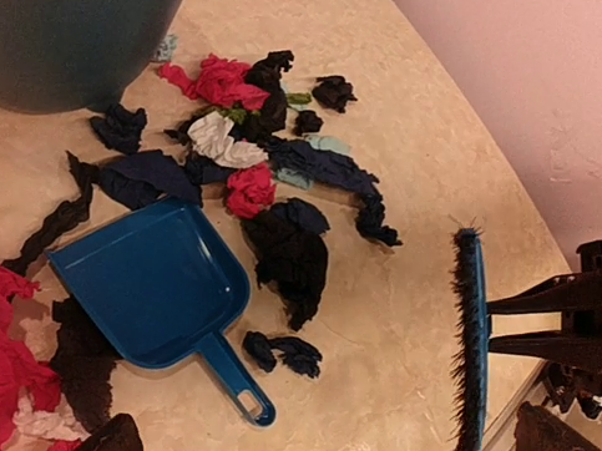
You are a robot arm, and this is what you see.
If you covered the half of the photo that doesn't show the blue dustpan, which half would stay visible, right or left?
left
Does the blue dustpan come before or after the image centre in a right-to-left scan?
after
